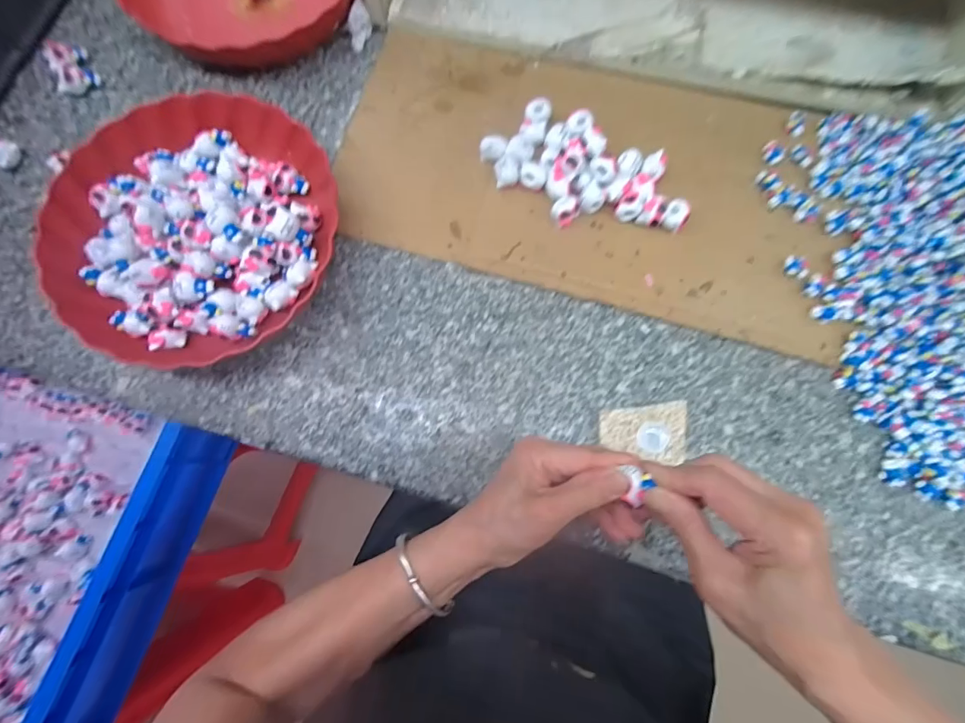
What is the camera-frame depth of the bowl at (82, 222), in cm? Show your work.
Opposite edges: (36, 230), (337, 230)
Actual size across the view ≈ 26.3 cm
Size in pixels = 337 − 36 = 301 px
Focal length ≈ 430 px
Distance from the camera = focal length × actual size ÷ size in pixels = 430 × 26.3 ÷ 301 = 37.6 cm
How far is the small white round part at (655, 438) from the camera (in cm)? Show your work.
Opposite edges: (636, 439), (670, 438)
Actual size across the view ≈ 2.9 cm
Size in pixels = √((670 − 636)² + (439 − 438)²) = 34 px
Distance from the camera = focal length × actual size ÷ size in pixels = 430 × 2.9 ÷ 34 = 36.7 cm
